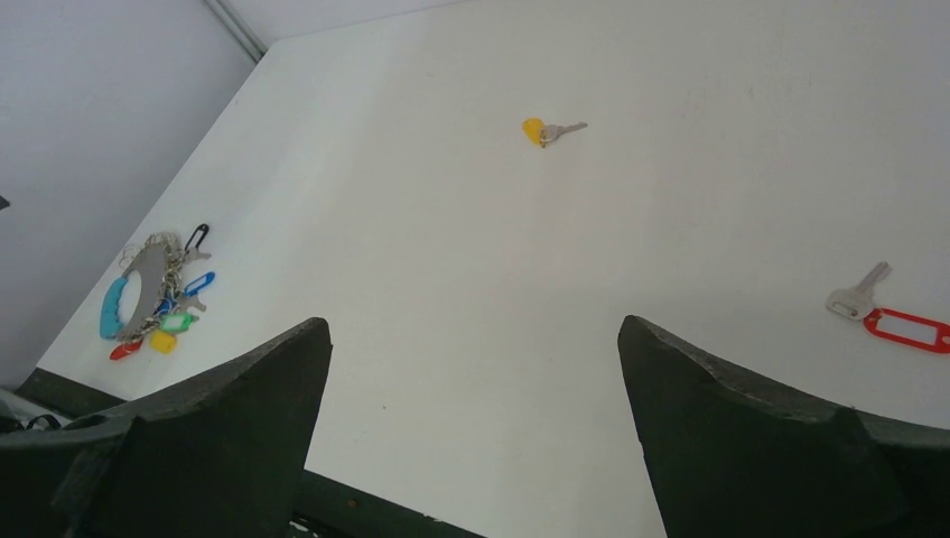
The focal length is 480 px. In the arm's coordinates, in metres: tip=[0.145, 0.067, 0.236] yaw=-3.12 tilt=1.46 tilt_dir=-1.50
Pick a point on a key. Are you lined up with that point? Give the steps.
Key: pixel (849, 302)
Where the gripper would land if lowered straight down: (598, 460)
Error right in the picture ≈ 0.185 m
Error up in the picture ≈ 0.090 m
Picture right, in the arm's axes = (cos(yaw), sin(yaw)) = (cos(-3.12), sin(-3.12)) = (-1.000, -0.022)
Picture up, in the arm's axes = (-sin(yaw), cos(yaw)) = (0.022, -1.000)
Move = error right · picture right + error up · picture up = 0.185 · (-1.000, -0.022) + 0.090 · (0.022, -1.000) = (-0.183, -0.094) m
New position = tip + move = (0.145, 0.067) + (-0.183, -0.094) = (-0.038, -0.027) m
Distance to move = √((-0.183)² + (-0.094)²) = 0.206 m
Lined up (within 0.02 m)? 0.206 ≥ 0.02, so no
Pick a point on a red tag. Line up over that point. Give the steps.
Red tag: pixel (924, 327)
Where the gripper would land if lowered straight down: (598, 460)
Error right in the picture ≈ 0.217 m
Error up in the picture ≈ 0.065 m
Picture right, in the arm's axes = (cos(yaw), sin(yaw)) = (cos(-3.12), sin(-3.12)) = (-1.000, -0.022)
Picture up, in the arm's axes = (-sin(yaw), cos(yaw)) = (0.022, -1.000)
Move = error right · picture right + error up · picture up = 0.217 · (-1.000, -0.022) + 0.065 · (0.022, -1.000) = (-0.216, -0.070) m
New position = tip + move = (0.145, 0.067) + (-0.216, -0.070) = (-0.071, -0.003) m
Distance to move = √((-0.216)² + (-0.070)²) = 0.227 m
Already lined up (within 0.02 m)? 0.227 ≥ 0.02, so no
